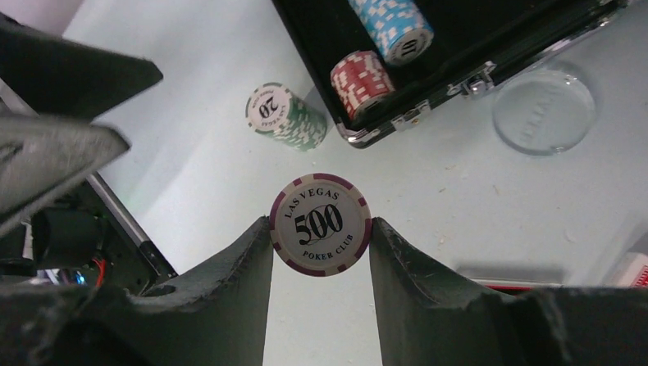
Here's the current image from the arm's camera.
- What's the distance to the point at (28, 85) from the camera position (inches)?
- 8.1 in
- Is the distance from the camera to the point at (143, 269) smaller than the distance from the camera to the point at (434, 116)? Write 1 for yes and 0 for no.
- 0
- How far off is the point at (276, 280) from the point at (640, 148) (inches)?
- 11.2 in
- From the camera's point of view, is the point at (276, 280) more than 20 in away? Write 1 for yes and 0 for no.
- 0
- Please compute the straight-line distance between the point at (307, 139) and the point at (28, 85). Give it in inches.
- 7.2 in
